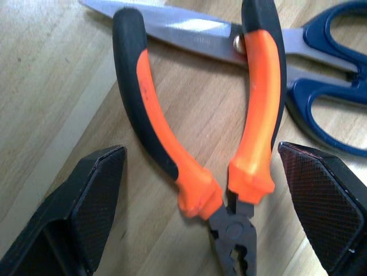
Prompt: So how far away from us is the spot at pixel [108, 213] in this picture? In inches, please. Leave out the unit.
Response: 3.1

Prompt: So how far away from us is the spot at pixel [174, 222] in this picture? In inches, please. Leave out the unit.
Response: 4.4

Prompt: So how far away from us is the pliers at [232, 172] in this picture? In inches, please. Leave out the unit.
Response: 4.2

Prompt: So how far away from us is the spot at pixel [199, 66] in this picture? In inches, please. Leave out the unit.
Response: 4.3

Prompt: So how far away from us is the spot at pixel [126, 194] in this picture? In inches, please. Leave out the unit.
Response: 4.2

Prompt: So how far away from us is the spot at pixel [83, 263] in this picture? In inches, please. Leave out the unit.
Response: 2.6

